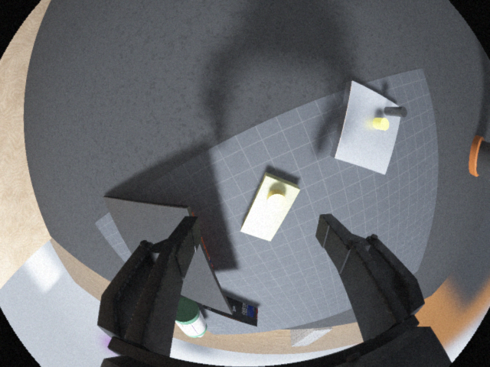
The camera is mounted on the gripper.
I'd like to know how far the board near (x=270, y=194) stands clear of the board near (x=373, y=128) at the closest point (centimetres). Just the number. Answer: 4.6
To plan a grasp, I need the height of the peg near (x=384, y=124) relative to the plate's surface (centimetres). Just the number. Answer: 1.4
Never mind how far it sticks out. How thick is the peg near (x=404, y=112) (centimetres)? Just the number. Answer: 1.0
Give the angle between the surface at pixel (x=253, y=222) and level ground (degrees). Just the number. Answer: 0
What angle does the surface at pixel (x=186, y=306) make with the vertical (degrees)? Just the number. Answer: 0
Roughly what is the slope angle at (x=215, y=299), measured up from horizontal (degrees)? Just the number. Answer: 17
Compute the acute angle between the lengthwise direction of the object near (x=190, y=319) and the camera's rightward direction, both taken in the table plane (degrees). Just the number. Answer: 90
